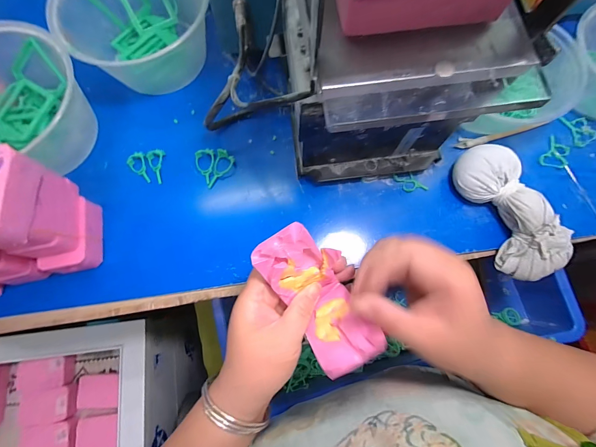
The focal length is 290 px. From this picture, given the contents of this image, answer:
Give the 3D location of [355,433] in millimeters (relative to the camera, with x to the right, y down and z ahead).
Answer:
(43, 158, 213)

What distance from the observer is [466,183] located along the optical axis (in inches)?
11.63

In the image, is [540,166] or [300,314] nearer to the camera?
[300,314]

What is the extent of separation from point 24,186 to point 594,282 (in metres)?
1.277

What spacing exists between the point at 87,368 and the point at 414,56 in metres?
0.601

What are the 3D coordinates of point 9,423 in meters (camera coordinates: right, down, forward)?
(-0.454, 0.314, 0.435)

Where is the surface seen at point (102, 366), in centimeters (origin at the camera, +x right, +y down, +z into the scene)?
(-31.8, 23.2, 45.3)

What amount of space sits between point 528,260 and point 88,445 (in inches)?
24.72

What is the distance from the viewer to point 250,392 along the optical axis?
207 millimetres

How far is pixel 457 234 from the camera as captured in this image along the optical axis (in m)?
0.308

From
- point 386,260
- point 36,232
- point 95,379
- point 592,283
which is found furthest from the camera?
point 592,283

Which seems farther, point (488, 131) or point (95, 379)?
point (95, 379)

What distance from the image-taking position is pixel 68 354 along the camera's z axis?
17.43 inches

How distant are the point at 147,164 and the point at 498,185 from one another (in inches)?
14.90

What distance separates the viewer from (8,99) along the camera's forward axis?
0.322m

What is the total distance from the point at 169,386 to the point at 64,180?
381 millimetres

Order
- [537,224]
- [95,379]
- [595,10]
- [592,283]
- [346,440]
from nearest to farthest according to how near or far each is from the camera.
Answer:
[346,440], [537,224], [595,10], [95,379], [592,283]

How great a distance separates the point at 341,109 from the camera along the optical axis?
171 mm

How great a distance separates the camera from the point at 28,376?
1.374 feet

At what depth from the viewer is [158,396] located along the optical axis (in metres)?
0.440

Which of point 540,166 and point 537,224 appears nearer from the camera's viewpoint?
point 537,224

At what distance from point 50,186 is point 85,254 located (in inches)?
2.75

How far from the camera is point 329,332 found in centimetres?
20.2
